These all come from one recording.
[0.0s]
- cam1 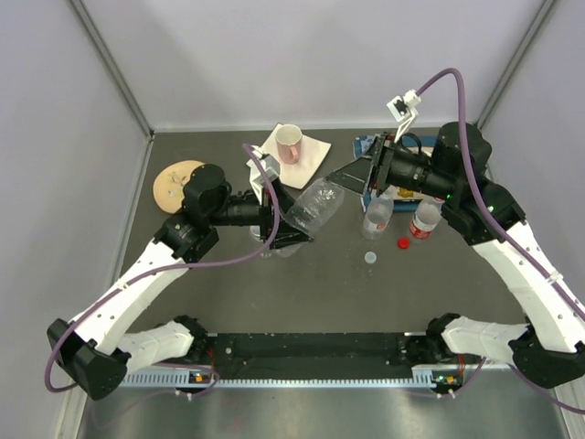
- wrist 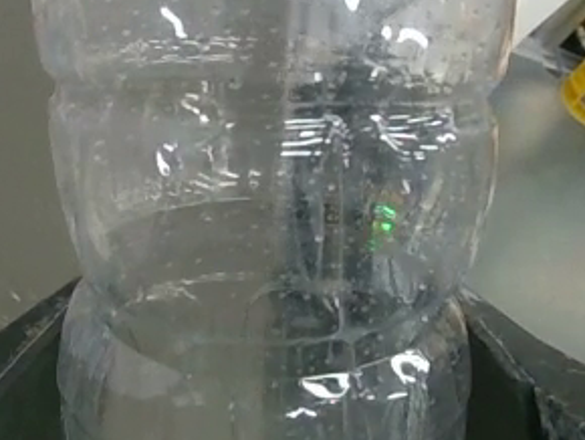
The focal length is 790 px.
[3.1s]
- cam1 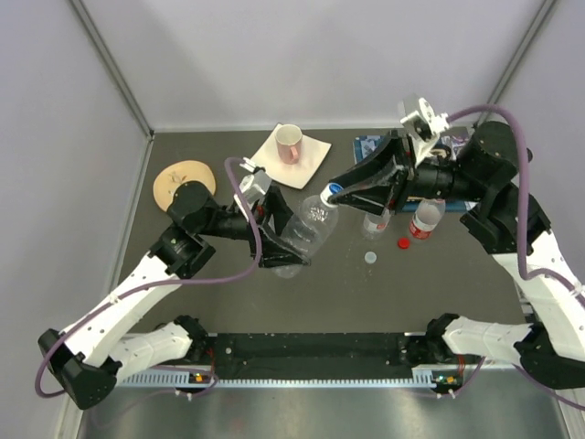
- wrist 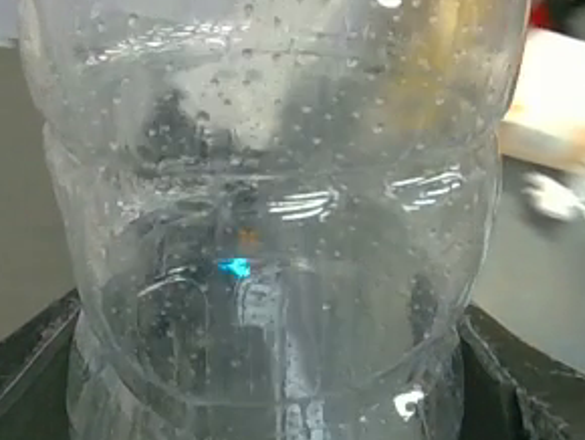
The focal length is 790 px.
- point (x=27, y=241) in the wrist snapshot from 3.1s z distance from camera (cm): 59.8
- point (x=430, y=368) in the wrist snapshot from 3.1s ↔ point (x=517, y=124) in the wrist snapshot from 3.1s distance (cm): 75.7
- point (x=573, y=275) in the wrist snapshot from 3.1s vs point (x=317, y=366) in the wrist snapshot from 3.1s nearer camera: point (x=317, y=366) in the wrist snapshot from 3.1s
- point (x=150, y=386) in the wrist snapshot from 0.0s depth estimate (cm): 9.5
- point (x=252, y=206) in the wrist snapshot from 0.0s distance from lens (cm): 8.8
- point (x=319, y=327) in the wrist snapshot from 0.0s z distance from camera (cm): 9.1
